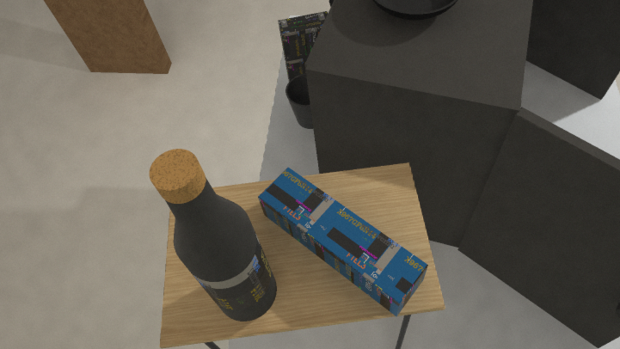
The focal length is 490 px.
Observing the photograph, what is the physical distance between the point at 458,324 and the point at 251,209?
1.318 ft

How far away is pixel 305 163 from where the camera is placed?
92.1cm

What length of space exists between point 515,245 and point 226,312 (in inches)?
16.49

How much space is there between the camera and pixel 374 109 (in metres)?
0.57

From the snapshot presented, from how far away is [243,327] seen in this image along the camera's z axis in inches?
18.81

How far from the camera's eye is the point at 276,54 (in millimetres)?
2226

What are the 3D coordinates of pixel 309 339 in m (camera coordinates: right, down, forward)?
(-0.001, 0.252, 0.752)

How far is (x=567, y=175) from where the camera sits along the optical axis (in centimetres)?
50.3

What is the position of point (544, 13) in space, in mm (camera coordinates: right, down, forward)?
(451, -310, 901)

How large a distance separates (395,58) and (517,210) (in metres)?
0.25

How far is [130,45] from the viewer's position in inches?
81.94

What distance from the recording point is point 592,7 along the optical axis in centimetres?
82.4

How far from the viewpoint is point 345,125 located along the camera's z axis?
0.62m
